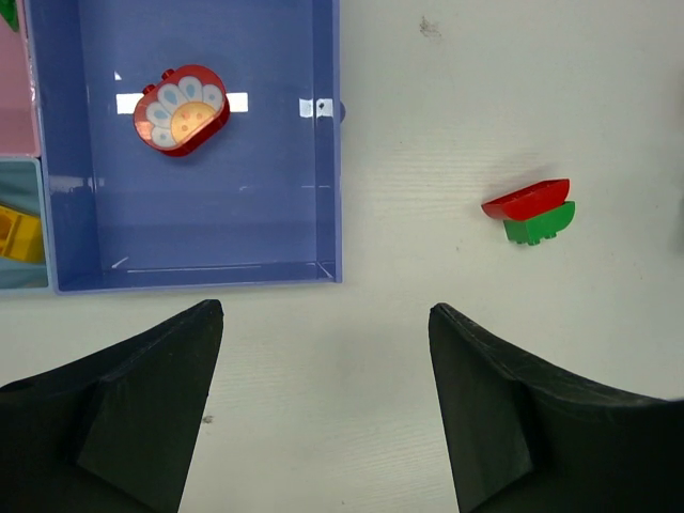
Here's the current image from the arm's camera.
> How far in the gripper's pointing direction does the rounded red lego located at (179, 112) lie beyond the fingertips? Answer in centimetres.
roughly 15.8 cm
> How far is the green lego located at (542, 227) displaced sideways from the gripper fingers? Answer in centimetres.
right 16.8 cm
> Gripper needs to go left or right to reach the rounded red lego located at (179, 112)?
left
